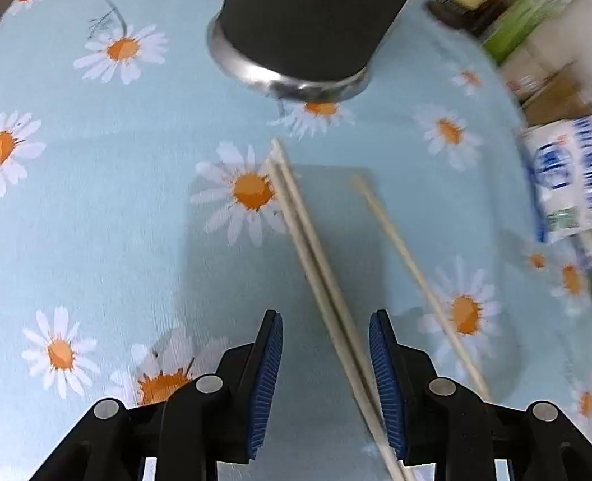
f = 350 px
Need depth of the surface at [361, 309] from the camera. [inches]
6
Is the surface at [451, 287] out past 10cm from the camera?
yes
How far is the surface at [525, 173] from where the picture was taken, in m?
0.24
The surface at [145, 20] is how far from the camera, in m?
0.19
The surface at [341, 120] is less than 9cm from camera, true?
no
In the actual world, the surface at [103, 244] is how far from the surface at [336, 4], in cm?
16
